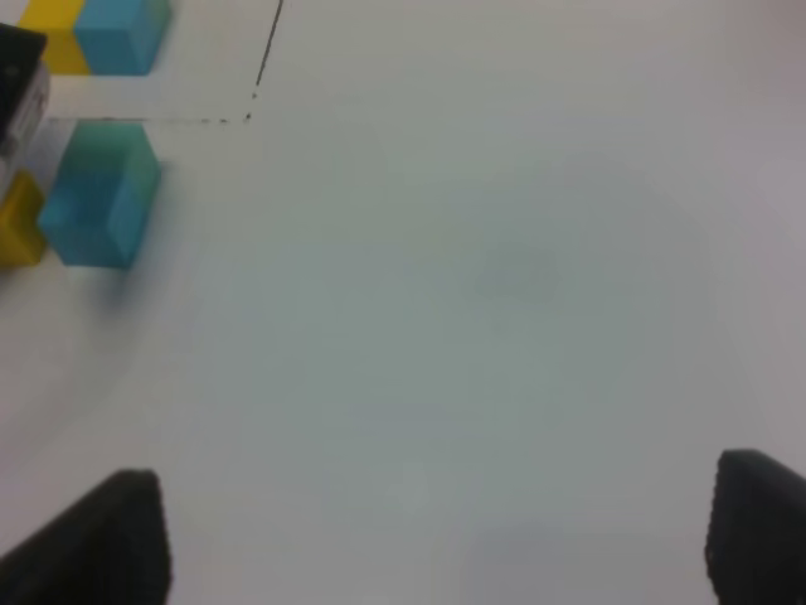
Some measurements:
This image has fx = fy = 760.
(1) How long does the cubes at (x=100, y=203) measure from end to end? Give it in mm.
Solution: Roughly 90 millimeters
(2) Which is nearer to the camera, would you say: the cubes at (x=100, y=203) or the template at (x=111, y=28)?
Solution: The cubes
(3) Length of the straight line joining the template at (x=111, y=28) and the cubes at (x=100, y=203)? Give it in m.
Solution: Roughly 0.155 meters
